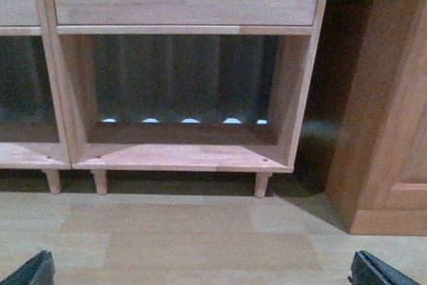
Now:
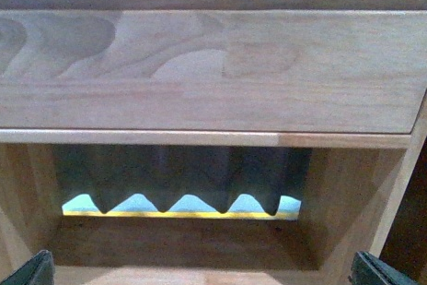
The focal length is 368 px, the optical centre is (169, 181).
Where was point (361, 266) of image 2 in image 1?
on the gripper
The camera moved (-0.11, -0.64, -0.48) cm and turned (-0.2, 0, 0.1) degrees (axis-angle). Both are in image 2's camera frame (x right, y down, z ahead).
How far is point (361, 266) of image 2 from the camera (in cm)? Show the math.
Match in image 1: it moves with the camera, so can't triangulate
Depth by eye ≈ 9.7 cm
